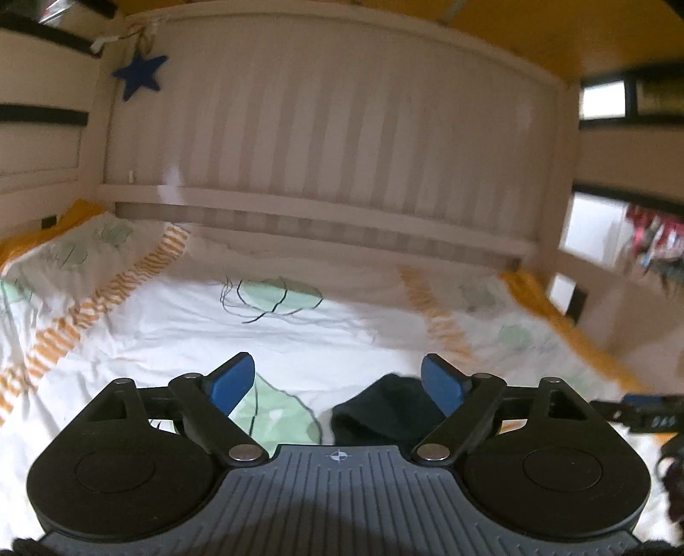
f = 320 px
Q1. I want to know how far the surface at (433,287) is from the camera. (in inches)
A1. 37.7

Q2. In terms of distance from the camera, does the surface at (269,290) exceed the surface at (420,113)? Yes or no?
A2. No

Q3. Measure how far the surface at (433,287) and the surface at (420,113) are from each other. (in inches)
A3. 23.3

